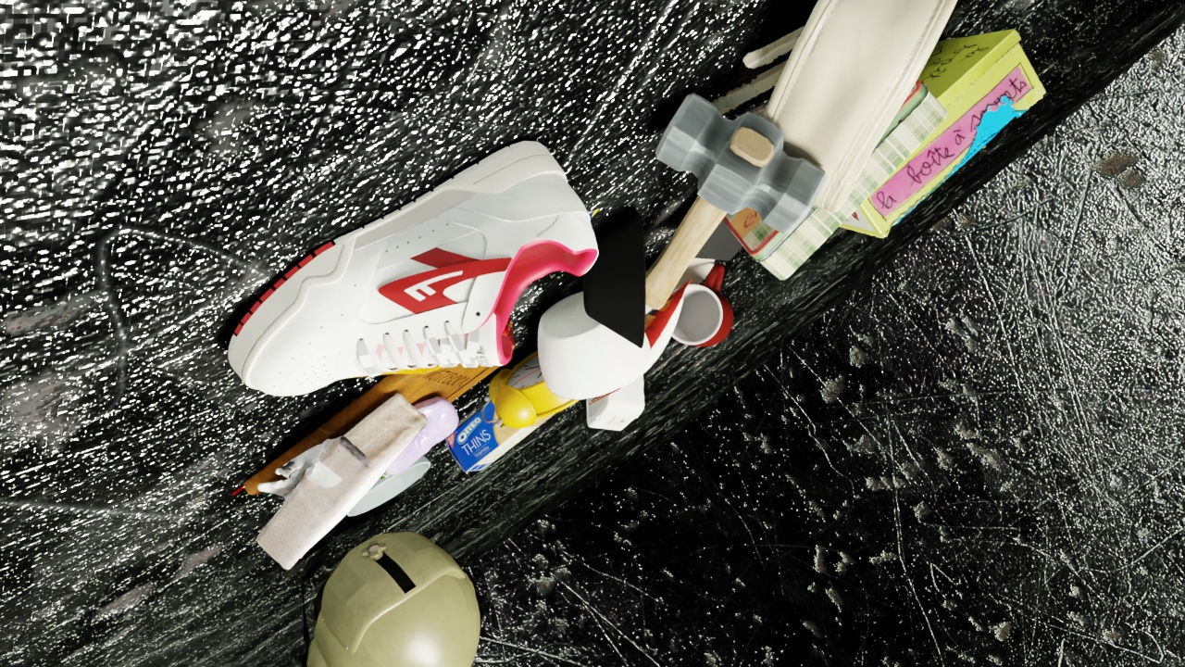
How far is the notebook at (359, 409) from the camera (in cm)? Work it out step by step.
Edge pixels: (244, 486), (496, 368)
Actual size ≈ 27.3 cm
Size in pixels = √((496 − 244)² + (486 − 368)²) = 278 px
Focal length ≈ 850 px
Depth = focal length × actual size / size in pixels = 850 × 27.3 / 278 = 83.5 cm
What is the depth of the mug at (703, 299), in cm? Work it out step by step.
Edge pixels: (703, 261), (703, 347)
Actual size ≈ 10.6 cm
Size in pixels = 347 − 261 = 86 px
Depth = focal length × actual size / size in pixels = 850 × 10.6 / 86 = 104.8 cm
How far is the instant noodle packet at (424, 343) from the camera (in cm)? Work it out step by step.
Edge pixels: (355, 355), (513, 340)
Actual size ≈ 12.2 cm
Size in pixels = √((513 − 355)² + (355 − 340)²) = 159 px
Depth = focal length × actual size / size in pixels = 850 × 12.2 / 159 = 65.2 cm
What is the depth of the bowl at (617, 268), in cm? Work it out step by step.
Edge pixels: (631, 206), (630, 342)
Actual size ≈ 12.4 cm
Size in pixels = √((631 − 630)² + (342 − 206)²) = 136 px
Depth = focal length × actual size / size in pixels = 850 × 12.4 / 136 = 77.5 cm
